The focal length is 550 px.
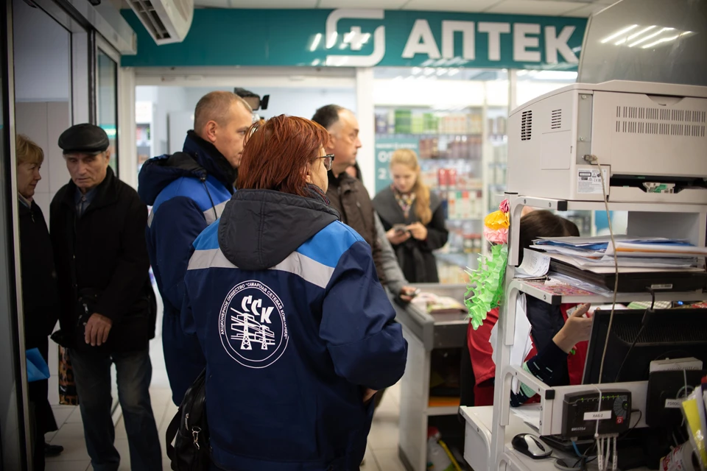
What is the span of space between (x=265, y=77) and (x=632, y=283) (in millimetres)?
4087

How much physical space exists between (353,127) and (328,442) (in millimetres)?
1950

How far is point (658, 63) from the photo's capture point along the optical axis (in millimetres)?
1867

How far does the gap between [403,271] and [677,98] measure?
2.92 metres

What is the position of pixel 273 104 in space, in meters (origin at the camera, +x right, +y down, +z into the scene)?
(-0.73, -1.20, 5.04)

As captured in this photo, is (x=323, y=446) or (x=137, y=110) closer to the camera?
(x=323, y=446)

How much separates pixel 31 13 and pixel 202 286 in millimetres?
1840

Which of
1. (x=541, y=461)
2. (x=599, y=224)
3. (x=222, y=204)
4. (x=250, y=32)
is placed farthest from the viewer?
(x=599, y=224)

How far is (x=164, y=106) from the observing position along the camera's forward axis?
5.04 metres

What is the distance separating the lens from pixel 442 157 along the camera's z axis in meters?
5.49

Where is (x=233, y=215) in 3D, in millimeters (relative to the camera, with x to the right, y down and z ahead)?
(-323, -52, 1483)

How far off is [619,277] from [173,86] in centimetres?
440

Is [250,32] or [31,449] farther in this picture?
[250,32]

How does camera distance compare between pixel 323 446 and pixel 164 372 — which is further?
pixel 164 372

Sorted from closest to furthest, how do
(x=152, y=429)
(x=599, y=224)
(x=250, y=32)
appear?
(x=152, y=429) < (x=250, y=32) < (x=599, y=224)

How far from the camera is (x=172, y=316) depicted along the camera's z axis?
7.41ft

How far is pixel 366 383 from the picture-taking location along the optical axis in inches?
57.4

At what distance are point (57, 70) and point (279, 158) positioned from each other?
81.4 inches

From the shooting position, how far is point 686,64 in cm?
181

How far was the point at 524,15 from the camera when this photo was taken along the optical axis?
5.12m

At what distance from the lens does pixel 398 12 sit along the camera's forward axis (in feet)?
16.2

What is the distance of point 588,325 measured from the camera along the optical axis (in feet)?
5.46

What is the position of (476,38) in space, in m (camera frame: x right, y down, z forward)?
(1.12, -1.79, 5.04)
